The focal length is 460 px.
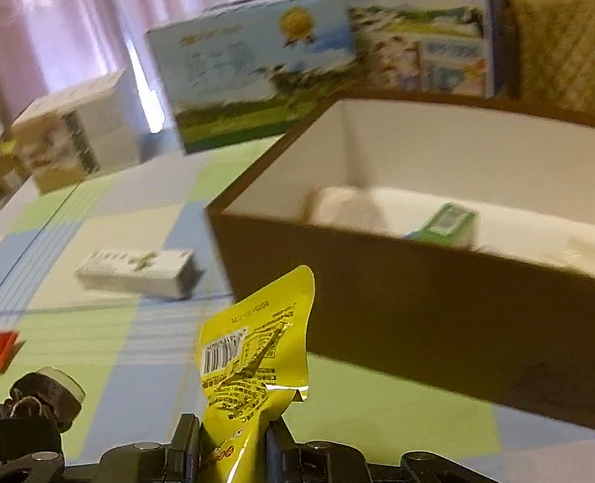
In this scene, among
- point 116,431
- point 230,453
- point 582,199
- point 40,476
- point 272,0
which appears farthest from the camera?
point 272,0

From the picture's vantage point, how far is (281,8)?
1.889 ft

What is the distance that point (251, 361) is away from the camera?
12.9 centimetres

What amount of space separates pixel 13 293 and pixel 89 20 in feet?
4.330

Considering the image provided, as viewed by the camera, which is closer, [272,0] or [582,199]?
[582,199]

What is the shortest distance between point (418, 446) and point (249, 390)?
7.66 inches

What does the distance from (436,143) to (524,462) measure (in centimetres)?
31.5

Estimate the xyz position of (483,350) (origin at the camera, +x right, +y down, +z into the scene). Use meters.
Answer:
(0.114, 0.061, 0.260)

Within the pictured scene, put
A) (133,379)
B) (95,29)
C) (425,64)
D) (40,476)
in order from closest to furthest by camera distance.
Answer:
(40,476), (133,379), (425,64), (95,29)

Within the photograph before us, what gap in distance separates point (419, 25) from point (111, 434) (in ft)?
2.041

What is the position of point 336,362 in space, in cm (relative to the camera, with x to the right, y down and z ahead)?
(3.0, 8.8, 33.5)

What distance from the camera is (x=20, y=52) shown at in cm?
143.5

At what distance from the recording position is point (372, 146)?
0.492 m

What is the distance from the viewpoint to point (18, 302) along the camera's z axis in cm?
46.1

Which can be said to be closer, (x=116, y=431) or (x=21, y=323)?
(x=116, y=431)

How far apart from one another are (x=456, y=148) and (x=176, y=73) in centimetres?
38.8

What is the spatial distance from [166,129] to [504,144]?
0.584m

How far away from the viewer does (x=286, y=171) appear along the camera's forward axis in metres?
0.395

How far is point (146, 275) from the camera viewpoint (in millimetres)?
417

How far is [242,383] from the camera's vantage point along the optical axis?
0.124 metres

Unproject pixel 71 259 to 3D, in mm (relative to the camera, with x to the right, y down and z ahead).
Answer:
(-268, 16, 511)

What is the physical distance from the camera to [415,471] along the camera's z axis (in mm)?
80

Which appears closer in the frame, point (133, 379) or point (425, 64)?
point (133, 379)
